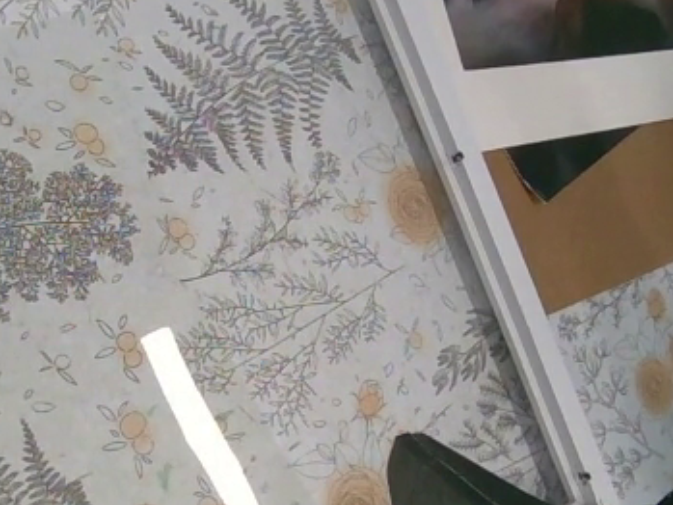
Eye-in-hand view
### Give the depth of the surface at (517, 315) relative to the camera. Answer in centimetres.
The surface at (517, 315) sits about 48 cm away.

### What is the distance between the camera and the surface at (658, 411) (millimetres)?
Roughly 576 mm from the viewpoint.

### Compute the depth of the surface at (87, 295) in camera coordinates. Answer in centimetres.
It's 35 cm away.

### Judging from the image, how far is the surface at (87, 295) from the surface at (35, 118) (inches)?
Estimated: 3 in.

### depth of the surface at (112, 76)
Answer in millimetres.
Estimated at 382 mm.

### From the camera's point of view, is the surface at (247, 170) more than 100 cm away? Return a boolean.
False

